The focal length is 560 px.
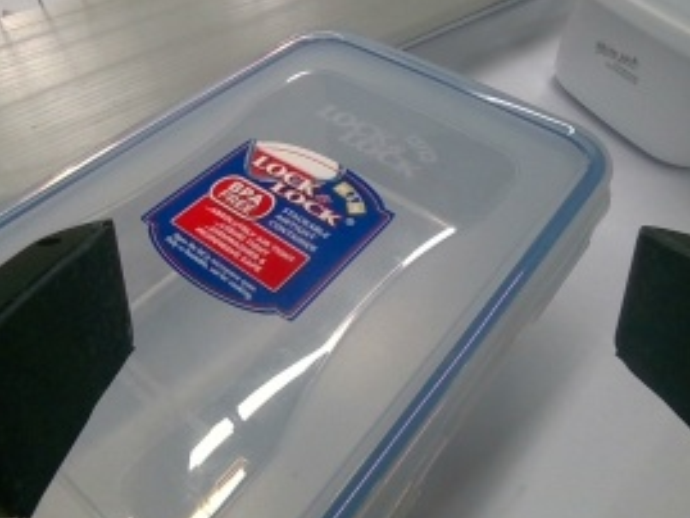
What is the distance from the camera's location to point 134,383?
17.9 cm

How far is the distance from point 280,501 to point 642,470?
113 mm

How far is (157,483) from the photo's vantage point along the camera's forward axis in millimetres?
165

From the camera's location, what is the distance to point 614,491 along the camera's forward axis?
17.0cm

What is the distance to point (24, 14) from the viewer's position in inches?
12.49

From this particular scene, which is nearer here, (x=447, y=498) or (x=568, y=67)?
(x=447, y=498)

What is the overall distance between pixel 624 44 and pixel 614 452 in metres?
0.19

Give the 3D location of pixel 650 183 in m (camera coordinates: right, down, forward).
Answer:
(0.143, -0.036, 0.263)

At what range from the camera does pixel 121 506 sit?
0.16 metres

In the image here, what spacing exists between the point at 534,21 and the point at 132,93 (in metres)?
0.25

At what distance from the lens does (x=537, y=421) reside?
0.602 ft

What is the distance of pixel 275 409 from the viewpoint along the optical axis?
170mm

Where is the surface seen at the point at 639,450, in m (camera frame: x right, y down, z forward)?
(0.094, 0.061, 0.179)

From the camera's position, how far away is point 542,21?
35.9cm

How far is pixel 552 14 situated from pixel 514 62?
0.233 ft

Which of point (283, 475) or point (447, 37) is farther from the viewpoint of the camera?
point (447, 37)
